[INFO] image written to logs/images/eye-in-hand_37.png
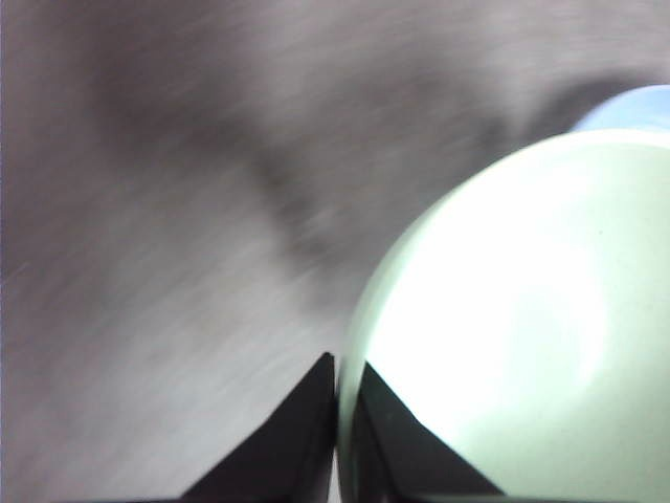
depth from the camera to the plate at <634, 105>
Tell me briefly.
Maybe 25.3 centimetres.

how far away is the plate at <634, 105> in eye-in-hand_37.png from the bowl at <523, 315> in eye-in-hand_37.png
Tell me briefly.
Estimated: 17.3 centimetres.

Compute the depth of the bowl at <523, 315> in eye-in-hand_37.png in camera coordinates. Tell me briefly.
Close to 14.9 centimetres.

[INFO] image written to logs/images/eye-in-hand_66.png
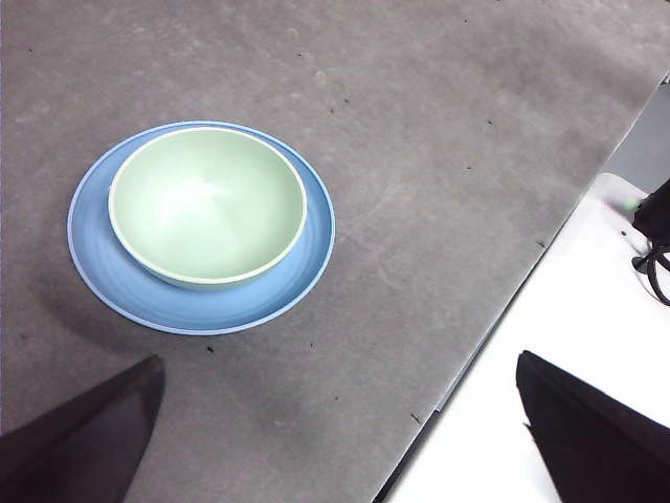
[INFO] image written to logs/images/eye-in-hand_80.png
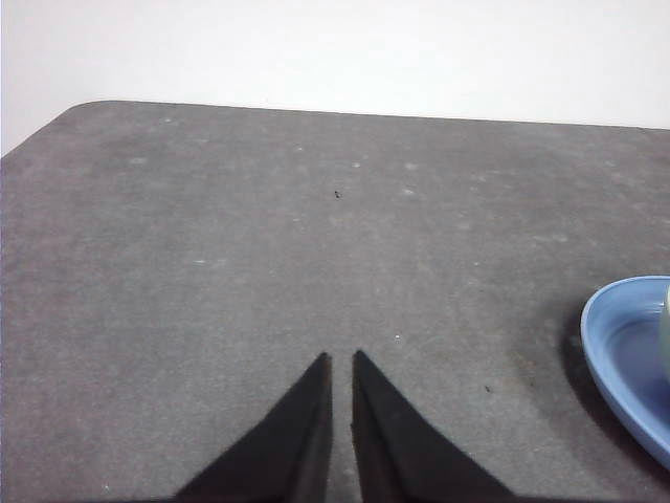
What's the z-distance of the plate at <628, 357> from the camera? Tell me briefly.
Roughly 30.6 centimetres.

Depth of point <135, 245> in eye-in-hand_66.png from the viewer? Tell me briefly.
34.2 centimetres or so.

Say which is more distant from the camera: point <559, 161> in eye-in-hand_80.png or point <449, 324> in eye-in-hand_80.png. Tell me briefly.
I think point <559, 161> in eye-in-hand_80.png.

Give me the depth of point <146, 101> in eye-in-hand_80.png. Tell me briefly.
It's about 66.7 centimetres away.

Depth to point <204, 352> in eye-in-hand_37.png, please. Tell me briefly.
Looks like 20.7 centimetres.

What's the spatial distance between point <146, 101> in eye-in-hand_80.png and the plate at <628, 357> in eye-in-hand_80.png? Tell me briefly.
I get 64.6 centimetres.

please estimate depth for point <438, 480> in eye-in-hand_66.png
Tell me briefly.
Estimated at 33.4 centimetres.

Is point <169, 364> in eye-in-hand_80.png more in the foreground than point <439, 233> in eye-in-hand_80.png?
Yep.

